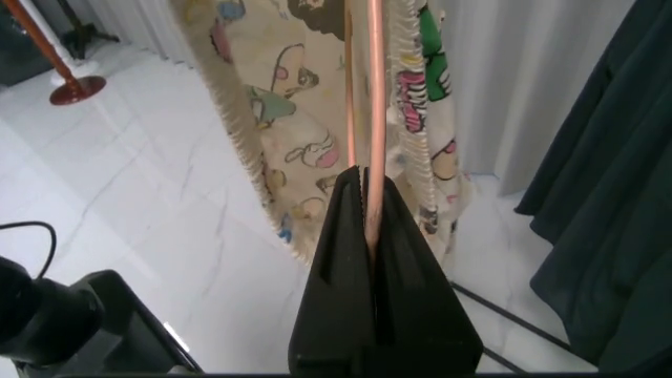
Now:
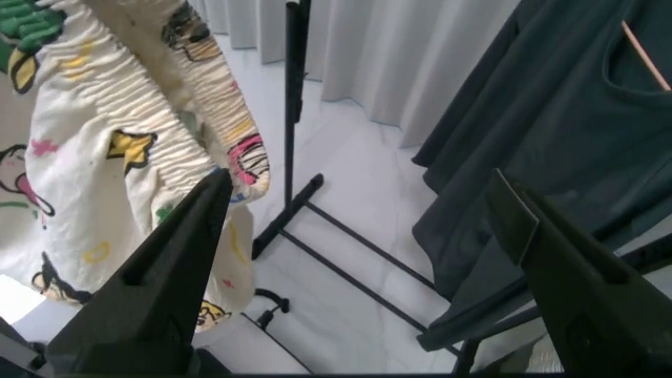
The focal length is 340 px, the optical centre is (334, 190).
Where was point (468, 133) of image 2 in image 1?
[577, 178]
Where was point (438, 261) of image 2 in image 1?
[569, 319]
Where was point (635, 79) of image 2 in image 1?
out of view
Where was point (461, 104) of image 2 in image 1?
[562, 150]
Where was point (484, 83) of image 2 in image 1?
[585, 127]
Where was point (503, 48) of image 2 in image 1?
[600, 92]
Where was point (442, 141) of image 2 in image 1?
[548, 188]
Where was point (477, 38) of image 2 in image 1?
[565, 78]
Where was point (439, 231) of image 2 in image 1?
[563, 284]
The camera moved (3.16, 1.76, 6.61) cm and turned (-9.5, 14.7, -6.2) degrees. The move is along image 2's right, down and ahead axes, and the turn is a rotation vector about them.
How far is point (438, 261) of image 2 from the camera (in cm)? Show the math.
In image 1: (569, 319)
Lens distortion: small
Corrected for the turn = (569, 319) rotated by (9.5, -14.7, 6.2) degrees = (441, 263)
Parallax in x = 441 - 438 = 3 px, too small to triangulate
Depth ~ 79.9 cm
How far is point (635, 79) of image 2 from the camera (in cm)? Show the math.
In image 1: out of view, so can't triangulate
Depth ~ 35.1 cm
